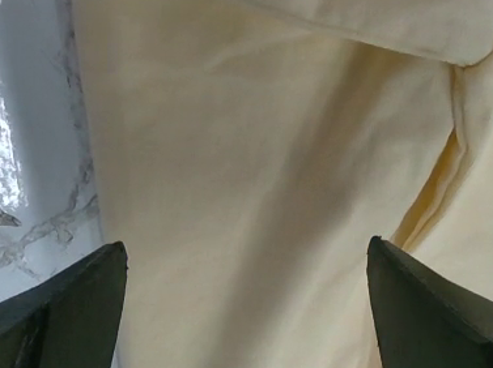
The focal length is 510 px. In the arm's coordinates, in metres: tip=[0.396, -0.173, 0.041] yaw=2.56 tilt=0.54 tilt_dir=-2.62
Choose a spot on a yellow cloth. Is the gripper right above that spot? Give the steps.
Yellow cloth: pixel (328, 61)
Where the gripper would land: (226, 220)
Offset right in the image ≈ 0.031 m
Offset up in the image ≈ 0.051 m
Image right, in the arm's axes = (cos(yaw), sin(yaw)) = (cos(2.56), sin(2.56)) = (-0.836, 0.549)
Image up, in the arm's axes = (-sin(yaw), cos(yaw)) = (-0.549, -0.836)
Move = offset right × image right + offset up × image up = 0.031 × (-0.836, 0.549) + 0.051 × (-0.549, -0.836) = (-0.054, -0.026) m
New position = tip + move = (0.396, -0.173) + (-0.054, -0.026) = (0.342, -0.199) m
Distance to move = √((-0.054)² + (-0.026)²) = 0.060 m
Lined up (within 0.02 m)? 0.060 ≥ 0.02, so no
